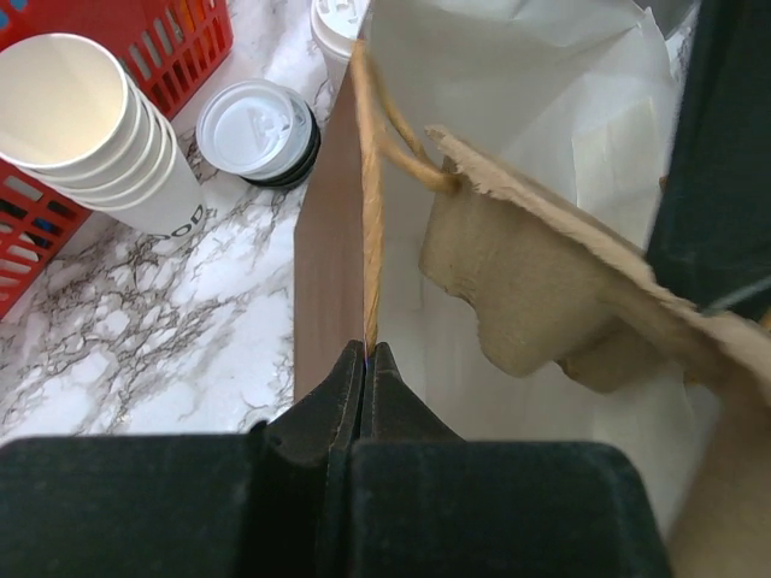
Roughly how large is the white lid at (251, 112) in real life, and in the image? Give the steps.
Actual size ≈ 9.4 cm
Edges: (223, 170), (268, 81)
Apparent size = √((268 − 223)² + (170 − 81)²) = 100 px
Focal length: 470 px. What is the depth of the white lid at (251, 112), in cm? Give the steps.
Depth = focal length × actual size / apparent size = 470 × 9.4 / 100 = 44.2 cm
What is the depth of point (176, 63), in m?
0.427
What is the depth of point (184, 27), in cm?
40.4
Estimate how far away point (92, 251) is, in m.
0.440
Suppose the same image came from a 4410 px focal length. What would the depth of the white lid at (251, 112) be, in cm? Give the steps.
Depth = focal length × actual size / apparent size = 4410 × 9.4 / 100 = 414.5 cm
